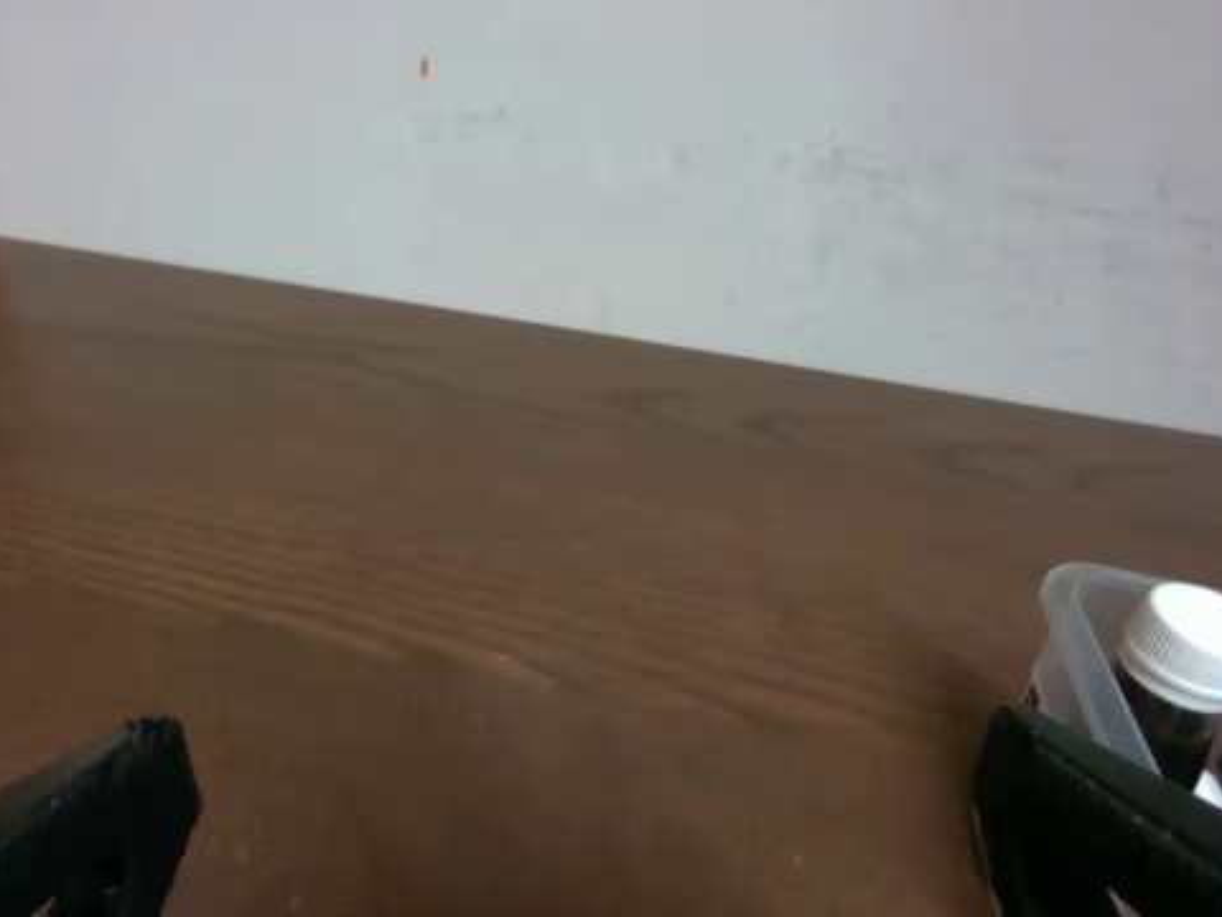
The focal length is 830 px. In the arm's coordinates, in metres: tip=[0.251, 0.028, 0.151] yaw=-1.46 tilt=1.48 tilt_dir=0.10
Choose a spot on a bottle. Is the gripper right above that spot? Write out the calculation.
Bottle: at (1197, 645)
Going straight down, the gripper lands: below the picture
Gap right in the picture ≈ 0.167 m
Gap up in the picture ≈ 0.088 m
Picture right, in the arm's axes = (cos(yaw), sin(yaw)) = (cos(-1.46), sin(-1.46)) = (0.111, -0.994)
Picture up, in the arm's axes = (-sin(yaw), cos(yaw)) = (0.994, 0.111)
Move = gap right × picture right + gap up × picture up = 0.167 × (0.111, -0.994) + 0.088 × (0.994, 0.111) = (0.106, -0.156) m
New position = tip + move = (0.251, 0.028) + (0.106, -0.156) = (0.357, -0.128) m
Distance to move = √(0.106² + (-0.156)²) = 0.189 m
Lined up (within 0.02 m)? 0.189 ≥ 0.02, so no
